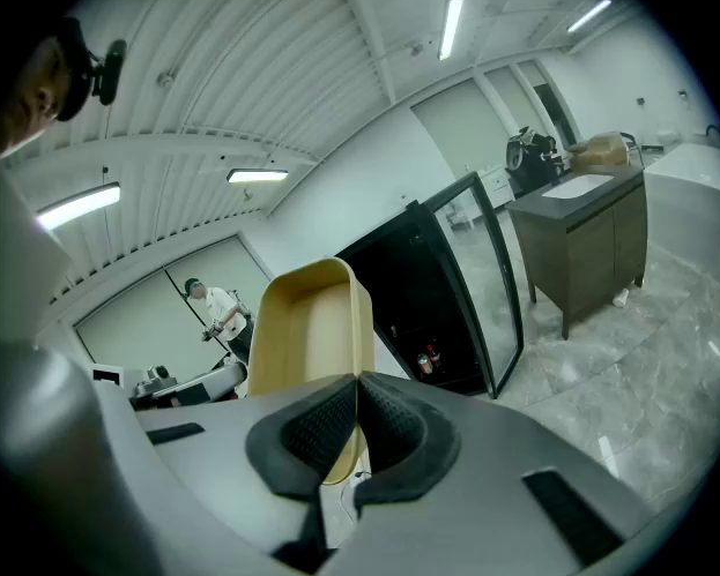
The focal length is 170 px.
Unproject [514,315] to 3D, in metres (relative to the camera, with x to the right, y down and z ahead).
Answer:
(0.815, 0.149, 0.733)

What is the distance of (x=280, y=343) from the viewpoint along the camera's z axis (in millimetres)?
160

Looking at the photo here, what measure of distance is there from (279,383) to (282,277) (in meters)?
0.107

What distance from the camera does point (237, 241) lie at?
3.501m

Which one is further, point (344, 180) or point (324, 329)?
point (344, 180)

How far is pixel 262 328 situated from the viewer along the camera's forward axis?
15.4cm

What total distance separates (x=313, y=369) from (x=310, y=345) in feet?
0.076

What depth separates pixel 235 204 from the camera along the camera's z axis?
2.972 m

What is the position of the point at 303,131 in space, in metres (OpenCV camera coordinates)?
(-0.918, -2.518, 2.157)

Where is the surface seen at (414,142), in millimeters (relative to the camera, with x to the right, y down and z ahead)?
(1009, -2728, 2612)

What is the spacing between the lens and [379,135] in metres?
2.707

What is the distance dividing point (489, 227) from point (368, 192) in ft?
10.513

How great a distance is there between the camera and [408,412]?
0.068 meters

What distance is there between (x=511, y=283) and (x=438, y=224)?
1.852ft

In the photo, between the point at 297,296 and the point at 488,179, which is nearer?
the point at 297,296

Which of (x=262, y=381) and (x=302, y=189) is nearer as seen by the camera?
(x=262, y=381)

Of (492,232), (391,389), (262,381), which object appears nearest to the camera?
(391,389)

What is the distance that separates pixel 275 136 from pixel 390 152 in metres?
2.063

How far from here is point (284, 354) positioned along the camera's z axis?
160 millimetres

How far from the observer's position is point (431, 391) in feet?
0.249

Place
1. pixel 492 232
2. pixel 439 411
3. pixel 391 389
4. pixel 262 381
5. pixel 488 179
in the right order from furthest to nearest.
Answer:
pixel 488 179 > pixel 492 232 > pixel 262 381 > pixel 391 389 > pixel 439 411

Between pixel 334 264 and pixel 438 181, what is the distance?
3.666 metres

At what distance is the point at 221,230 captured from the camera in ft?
9.989
